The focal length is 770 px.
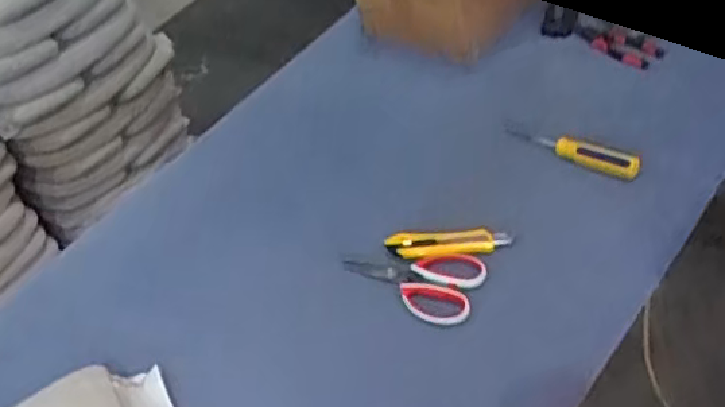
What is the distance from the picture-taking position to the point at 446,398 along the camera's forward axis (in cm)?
89.9

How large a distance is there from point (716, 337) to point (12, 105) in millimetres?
1635

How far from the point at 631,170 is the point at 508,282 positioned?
0.731ft

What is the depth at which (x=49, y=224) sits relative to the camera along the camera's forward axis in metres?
2.092

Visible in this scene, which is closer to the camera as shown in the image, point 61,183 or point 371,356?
point 371,356

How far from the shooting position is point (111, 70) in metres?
1.809

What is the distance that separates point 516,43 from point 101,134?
3.711 ft

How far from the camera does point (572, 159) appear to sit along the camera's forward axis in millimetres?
1039

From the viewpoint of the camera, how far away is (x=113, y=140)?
2.029m

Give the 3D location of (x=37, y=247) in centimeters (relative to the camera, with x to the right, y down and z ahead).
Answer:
(-85.4, 11.5, 202.9)

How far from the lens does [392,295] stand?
0.957m

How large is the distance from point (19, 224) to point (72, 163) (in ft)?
0.653

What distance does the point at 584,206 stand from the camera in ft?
3.242

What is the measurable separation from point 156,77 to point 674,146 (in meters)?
1.359

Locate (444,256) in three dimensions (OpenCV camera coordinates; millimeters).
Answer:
(103, 67, 973)

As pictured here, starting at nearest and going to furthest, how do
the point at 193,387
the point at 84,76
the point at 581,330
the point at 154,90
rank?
the point at 581,330 < the point at 193,387 < the point at 84,76 < the point at 154,90

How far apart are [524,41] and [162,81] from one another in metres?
1.037

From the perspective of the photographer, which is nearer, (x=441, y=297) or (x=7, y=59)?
(x=441, y=297)

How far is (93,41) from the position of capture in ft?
5.579

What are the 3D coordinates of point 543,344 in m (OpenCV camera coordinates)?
(0.215, 0.167, 0.916)

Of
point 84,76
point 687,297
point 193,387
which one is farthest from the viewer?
point 84,76

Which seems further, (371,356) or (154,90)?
(154,90)

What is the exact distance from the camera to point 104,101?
1.876 m
